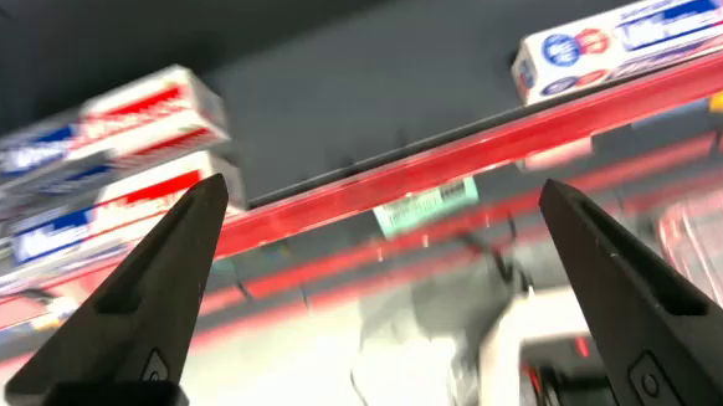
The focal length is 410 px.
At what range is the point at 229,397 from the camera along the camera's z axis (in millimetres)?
1203

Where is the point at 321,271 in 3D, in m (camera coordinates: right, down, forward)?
(-0.070, 0.122, 0.716)

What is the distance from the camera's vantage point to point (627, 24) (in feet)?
0.888

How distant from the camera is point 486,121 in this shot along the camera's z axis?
0.316m

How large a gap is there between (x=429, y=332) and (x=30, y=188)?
102.7cm

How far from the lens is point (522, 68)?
29.6 cm

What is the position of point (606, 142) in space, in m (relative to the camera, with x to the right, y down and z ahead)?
(0.421, -0.104, 0.691)

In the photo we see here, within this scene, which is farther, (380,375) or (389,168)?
(380,375)

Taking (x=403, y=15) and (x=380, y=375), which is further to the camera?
(x=380, y=375)

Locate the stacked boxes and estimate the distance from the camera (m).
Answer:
(145, 109), 0.305 m

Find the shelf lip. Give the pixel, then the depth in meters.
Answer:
[393,183], 0.333 meters

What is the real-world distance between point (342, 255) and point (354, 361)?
58.3 cm

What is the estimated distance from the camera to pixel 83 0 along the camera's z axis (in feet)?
1.318

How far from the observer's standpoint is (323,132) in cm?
33.1

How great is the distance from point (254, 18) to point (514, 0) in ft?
0.733

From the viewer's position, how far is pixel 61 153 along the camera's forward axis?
1.020 ft

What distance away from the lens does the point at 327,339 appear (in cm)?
117.8

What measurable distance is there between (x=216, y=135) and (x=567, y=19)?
0.292 meters
